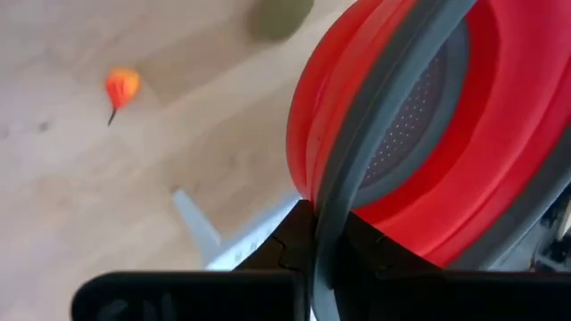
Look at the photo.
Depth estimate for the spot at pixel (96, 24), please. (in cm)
Approx. 24.1 centimetres
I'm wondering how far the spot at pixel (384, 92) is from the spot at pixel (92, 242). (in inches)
Approx. 13.3 inches
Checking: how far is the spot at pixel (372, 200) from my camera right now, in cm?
Approx. 17.5 centimetres
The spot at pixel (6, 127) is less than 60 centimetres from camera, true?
Yes
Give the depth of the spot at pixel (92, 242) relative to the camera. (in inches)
Approx. 11.8 inches
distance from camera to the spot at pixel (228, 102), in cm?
Approx. 33.1 centimetres
